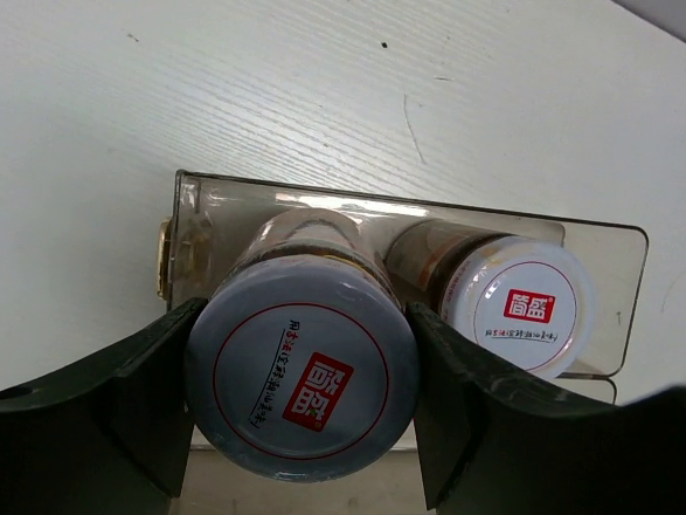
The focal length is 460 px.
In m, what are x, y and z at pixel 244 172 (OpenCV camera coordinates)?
(-0.053, -0.046, 0.246)

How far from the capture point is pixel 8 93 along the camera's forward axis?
0.216 meters

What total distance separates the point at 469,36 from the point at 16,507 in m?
0.279

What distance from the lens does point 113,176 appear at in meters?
0.232

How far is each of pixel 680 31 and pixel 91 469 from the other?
14.40 inches

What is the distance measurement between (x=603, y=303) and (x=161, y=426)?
0.293 meters

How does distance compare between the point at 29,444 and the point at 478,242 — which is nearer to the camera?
the point at 29,444

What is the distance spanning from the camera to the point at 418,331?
0.122 m

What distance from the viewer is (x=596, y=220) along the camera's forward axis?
0.295 meters

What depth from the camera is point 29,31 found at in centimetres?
21.4

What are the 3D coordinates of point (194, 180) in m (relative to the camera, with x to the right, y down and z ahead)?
(-0.079, -0.040, 0.239)

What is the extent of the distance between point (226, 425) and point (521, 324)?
0.120 metres

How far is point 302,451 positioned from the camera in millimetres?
118

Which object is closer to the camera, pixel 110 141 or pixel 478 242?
pixel 478 242

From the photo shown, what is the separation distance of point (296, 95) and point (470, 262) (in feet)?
0.438

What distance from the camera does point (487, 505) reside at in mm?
75

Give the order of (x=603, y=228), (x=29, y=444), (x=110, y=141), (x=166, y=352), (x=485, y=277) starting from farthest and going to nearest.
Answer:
(x=603, y=228), (x=110, y=141), (x=485, y=277), (x=166, y=352), (x=29, y=444)

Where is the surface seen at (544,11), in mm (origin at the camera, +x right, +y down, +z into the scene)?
(115, -141, 266)

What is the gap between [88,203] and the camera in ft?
0.760

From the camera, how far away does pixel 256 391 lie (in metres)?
0.113

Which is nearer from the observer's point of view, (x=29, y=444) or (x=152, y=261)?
(x=29, y=444)

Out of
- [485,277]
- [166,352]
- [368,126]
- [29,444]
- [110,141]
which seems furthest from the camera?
[368,126]

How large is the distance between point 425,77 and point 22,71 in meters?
0.208
